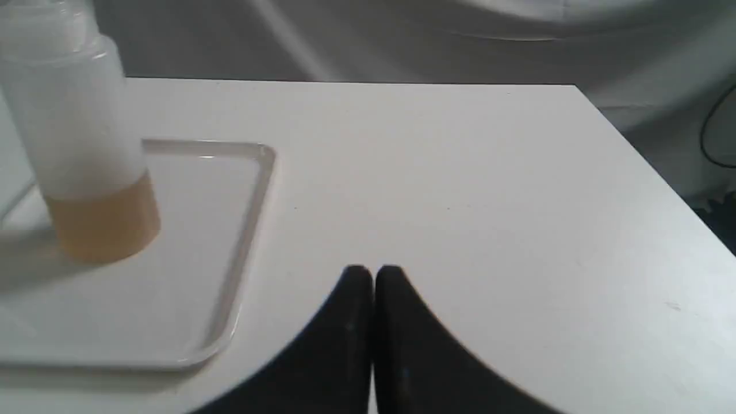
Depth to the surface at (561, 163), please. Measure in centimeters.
55.5 cm.
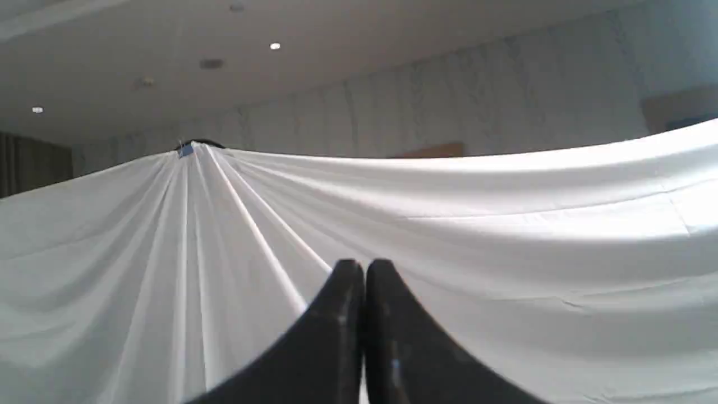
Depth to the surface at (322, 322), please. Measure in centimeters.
8.5 cm.
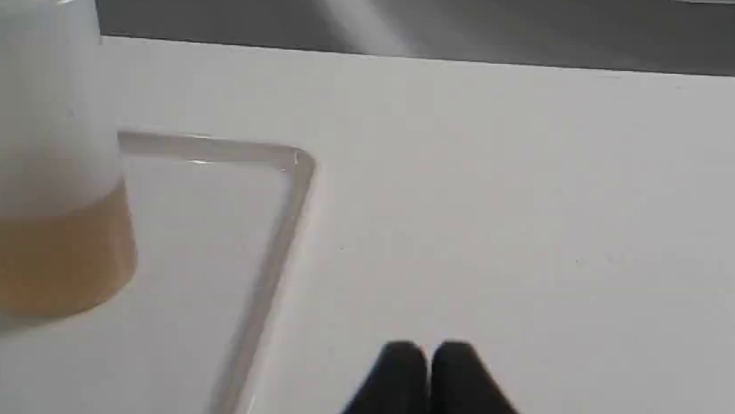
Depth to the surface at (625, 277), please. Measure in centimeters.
44.4 cm.
